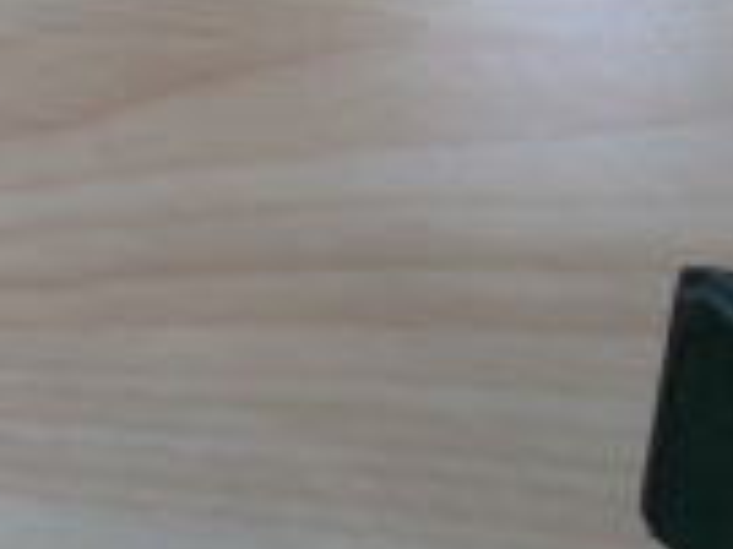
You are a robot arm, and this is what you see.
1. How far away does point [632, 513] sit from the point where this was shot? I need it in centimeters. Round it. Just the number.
14
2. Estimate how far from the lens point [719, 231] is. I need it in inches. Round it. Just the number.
7
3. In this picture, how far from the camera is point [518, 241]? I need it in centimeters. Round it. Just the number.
17
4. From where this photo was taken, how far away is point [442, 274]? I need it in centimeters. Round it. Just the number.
16
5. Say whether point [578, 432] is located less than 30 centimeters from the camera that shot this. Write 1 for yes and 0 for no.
1
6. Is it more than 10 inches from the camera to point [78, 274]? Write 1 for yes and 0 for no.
0
